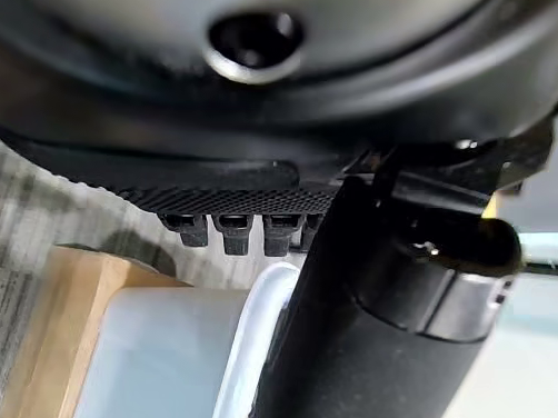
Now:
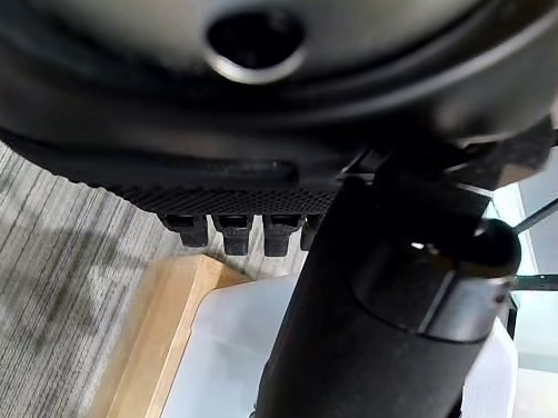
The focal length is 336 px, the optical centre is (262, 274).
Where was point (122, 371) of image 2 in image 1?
[35, 360]
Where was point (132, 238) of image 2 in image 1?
[34, 226]
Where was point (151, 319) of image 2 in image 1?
[61, 309]
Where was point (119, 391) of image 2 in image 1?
[33, 380]
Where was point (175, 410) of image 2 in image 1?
[87, 399]
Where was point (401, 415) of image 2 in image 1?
on the gripper
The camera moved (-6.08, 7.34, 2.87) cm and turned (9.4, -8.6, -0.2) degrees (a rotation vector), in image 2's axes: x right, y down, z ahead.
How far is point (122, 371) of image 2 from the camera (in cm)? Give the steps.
In image 1: (35, 360)
Lens distortion: small
Corrected for the turn = (35, 360) rotated by (-9.4, 8.6, 0.2) degrees = (92, 411)
Parallax in y = 411 - 371 = 40 px
Pixels from centre = 411 - 274 = 137 px
Depth = (focal length * move down - pixels from centre * move ahead) / parallax = (336 * 7.34 - 137 * 2.87) / 40 = (2466.24 - 393.19) / 40 = 2073.05 / 40 = 51.8 cm
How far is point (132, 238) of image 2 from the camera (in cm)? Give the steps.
In image 1: (34, 226)
Lens distortion: small
Corrected for the turn = (34, 226) rotated by (-9.4, 8.6, 0.2) degrees = (103, 283)
Parallax in y = 283 - 238 = 45 px
Pixels from centre = 283 - 274 = 9 px
Depth = (focal length * move down - pixels from centre * move ahead) / parallax = (336 * 7.34 - 9 * 2.87) / 45 = (2466.24 - 25.83) / 45 = 2440.41 / 45 = 54.2 cm
